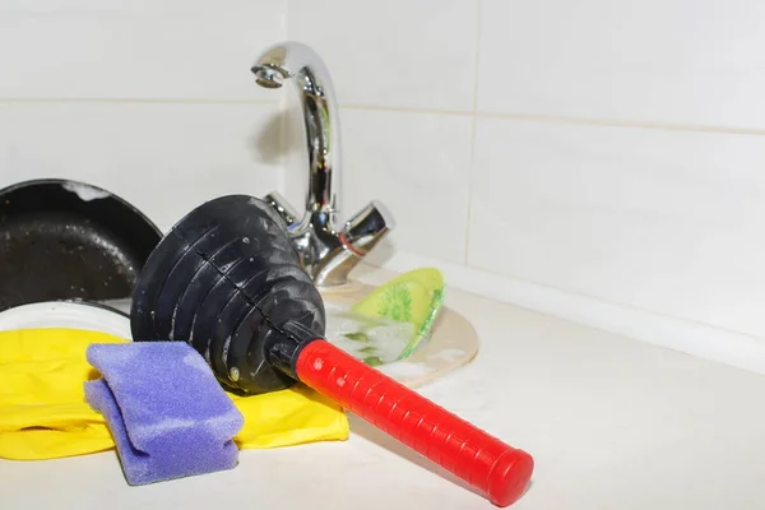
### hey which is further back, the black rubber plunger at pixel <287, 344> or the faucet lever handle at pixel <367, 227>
faucet lever handle

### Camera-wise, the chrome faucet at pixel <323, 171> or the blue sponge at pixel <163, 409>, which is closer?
blue sponge

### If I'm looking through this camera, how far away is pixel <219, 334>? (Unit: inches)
33.6

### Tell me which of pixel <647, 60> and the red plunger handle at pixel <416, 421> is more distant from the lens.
pixel <647, 60>

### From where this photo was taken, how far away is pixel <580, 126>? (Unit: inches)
40.9

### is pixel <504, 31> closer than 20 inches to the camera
No

